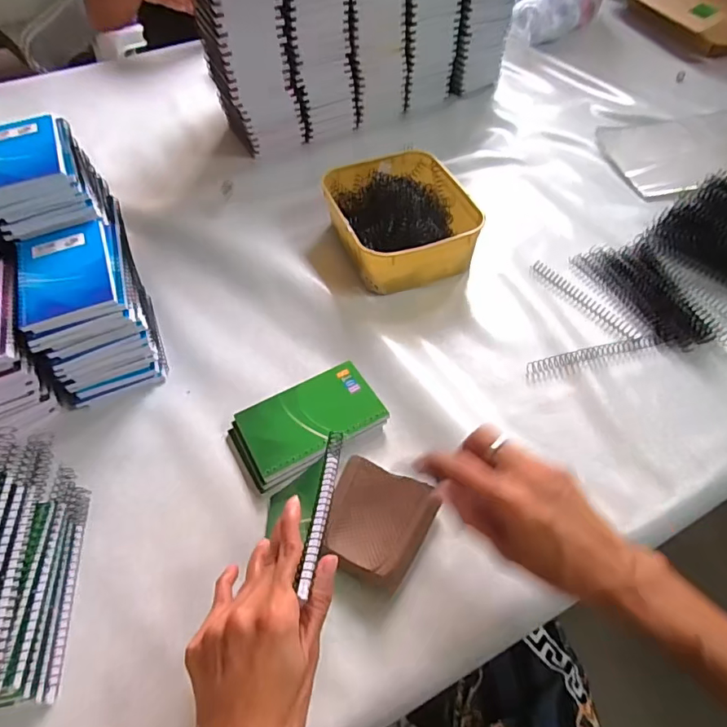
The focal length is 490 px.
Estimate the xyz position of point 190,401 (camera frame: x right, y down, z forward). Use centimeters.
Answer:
(-18.2, 4.0, 51.6)

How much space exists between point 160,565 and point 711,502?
48.8 centimetres

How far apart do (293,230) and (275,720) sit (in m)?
0.570

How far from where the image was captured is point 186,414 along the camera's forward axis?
0.507 metres

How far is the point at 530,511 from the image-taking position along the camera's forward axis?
0.975ft

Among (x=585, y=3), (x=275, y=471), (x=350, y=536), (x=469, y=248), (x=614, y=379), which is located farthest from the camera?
(x=585, y=3)

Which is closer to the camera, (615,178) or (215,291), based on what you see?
(215,291)

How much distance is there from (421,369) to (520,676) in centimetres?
30.7

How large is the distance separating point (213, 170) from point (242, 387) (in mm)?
455

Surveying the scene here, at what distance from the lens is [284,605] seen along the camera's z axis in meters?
0.288

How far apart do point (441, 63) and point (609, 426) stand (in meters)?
0.707

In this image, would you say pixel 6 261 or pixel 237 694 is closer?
pixel 237 694

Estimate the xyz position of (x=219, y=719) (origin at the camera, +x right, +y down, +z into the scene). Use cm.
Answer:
(-7.8, 19.3, 26.7)

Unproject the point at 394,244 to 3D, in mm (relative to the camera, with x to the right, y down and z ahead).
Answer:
(38, -144, 593)

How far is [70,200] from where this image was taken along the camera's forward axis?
1.664 feet

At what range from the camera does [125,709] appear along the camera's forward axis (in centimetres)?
34.8

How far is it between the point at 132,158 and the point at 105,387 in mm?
501

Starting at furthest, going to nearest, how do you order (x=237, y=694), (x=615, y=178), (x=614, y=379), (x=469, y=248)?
(x=615, y=178) > (x=469, y=248) > (x=614, y=379) > (x=237, y=694)

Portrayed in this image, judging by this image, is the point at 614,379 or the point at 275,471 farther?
the point at 614,379

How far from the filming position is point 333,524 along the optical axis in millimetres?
409

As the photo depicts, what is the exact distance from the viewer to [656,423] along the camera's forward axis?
479mm

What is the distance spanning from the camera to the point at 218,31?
0.669 metres

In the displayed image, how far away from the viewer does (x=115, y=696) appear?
0.352m
